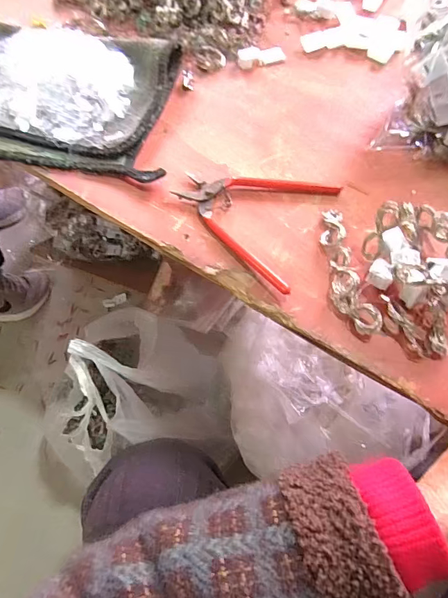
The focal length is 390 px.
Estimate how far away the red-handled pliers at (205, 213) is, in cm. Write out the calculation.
Opposite edges: (171, 192), (340, 188)
Physical span parallel to the image plane ≈ 15.4 cm
Apparent span = √((340 − 171)² + (192 − 188)²) = 169 px
Distance from the camera = focal length × physical span ÷ apparent span = 390 × 15.4 ÷ 169 = 35.5 cm
